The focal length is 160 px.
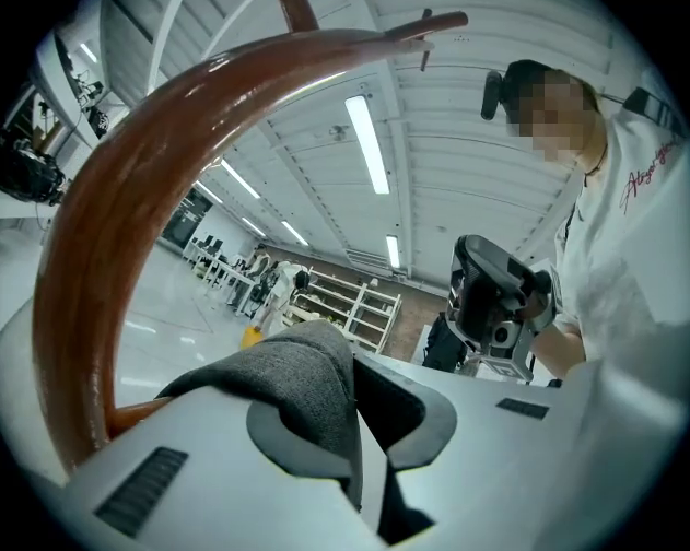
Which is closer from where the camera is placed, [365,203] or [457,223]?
[457,223]

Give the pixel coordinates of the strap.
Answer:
[307, 385]

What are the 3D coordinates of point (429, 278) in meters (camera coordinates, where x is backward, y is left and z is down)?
(-4.587, -2.499, 0.081)

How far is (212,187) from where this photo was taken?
4157 mm

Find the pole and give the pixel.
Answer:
(116, 237)

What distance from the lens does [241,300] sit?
3.274m

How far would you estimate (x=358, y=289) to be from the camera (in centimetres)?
470.9

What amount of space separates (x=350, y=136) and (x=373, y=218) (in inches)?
65.48

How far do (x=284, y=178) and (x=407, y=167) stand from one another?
254.8cm

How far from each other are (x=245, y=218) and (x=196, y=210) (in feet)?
6.524

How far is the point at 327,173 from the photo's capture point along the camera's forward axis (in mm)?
2554

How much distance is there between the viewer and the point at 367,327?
4.377m

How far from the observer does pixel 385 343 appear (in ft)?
13.869

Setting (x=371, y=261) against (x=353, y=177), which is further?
(x=371, y=261)

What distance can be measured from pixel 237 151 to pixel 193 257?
12.291 ft

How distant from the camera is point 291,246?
533.0 centimetres

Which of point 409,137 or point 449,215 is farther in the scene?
point 449,215

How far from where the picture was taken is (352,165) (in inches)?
87.08

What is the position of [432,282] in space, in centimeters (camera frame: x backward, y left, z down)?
(-448.6, -255.3, 20.8)
